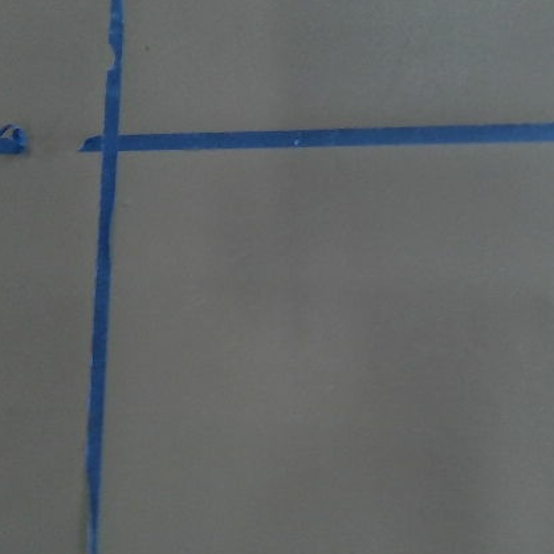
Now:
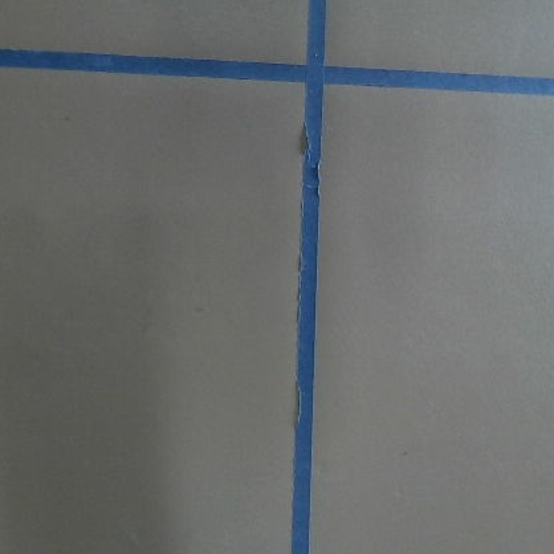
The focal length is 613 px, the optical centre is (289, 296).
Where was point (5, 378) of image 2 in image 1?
[512, 478]
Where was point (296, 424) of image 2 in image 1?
out of view
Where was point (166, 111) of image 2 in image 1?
out of view
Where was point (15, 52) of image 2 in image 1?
[518, 126]
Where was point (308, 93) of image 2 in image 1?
out of view
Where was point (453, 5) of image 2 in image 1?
out of view
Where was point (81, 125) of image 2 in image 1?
out of view
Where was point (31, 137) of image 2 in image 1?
[537, 215]
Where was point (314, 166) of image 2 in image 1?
out of view
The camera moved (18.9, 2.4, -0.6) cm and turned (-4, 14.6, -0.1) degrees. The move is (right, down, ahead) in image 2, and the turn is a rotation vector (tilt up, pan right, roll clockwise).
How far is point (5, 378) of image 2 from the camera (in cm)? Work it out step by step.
In image 1: (512, 478)
Lens distortion: small
With the camera's turn undone = (512, 478) rotated by (4, -14.6, 0.1) degrees = (344, 424)
Parallax in x = 344 - 5 = 339 px
Pixels from centre = 344 - 289 = 55 px
Depth = (focal length × move right - pixels from centre × move ahead) / parallax = (613 × 18.9 - 55 × (-0.6)) / 339 = (11585.7 - (-33)) / 339 = 11618.7 / 339 = 34.3 cm
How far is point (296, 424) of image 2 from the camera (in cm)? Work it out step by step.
In image 1: out of view, so can't triangulate
Depth by eye ≈ 35.5 cm
